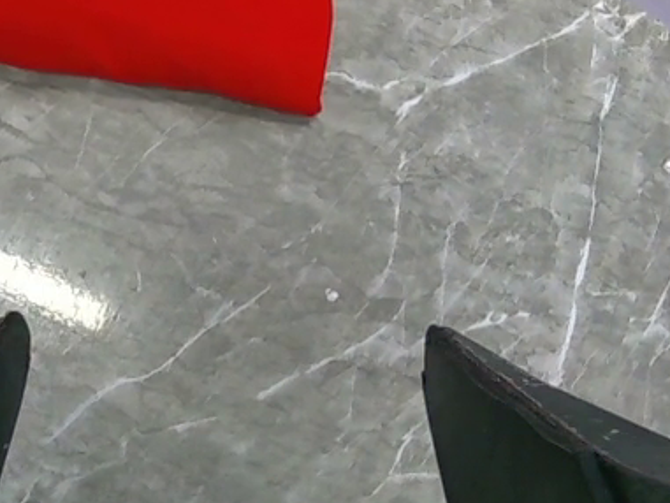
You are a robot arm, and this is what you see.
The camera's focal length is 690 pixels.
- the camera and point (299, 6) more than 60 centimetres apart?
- nope
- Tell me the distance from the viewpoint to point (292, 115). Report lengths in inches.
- roughly 14.7 inches
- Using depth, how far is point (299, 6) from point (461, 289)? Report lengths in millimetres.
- roughly 177 millimetres
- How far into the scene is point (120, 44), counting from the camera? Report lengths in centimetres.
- roughly 30.7 centimetres
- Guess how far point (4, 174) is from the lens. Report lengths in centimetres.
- roughly 31.1 centimetres
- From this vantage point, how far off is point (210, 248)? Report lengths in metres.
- roughly 0.346 metres
